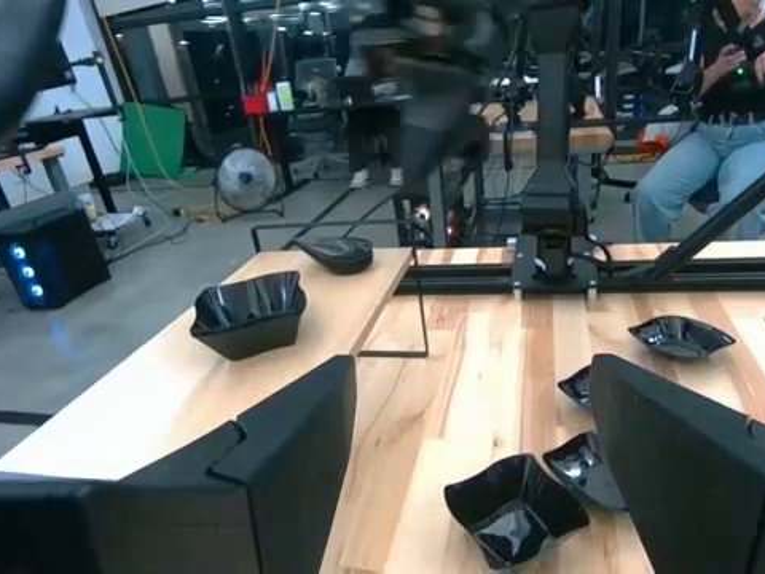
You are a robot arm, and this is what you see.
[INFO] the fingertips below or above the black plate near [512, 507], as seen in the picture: above
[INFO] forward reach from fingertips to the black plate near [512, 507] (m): 0.237
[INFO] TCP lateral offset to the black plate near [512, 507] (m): 0.057 right
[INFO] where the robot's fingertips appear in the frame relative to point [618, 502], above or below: above
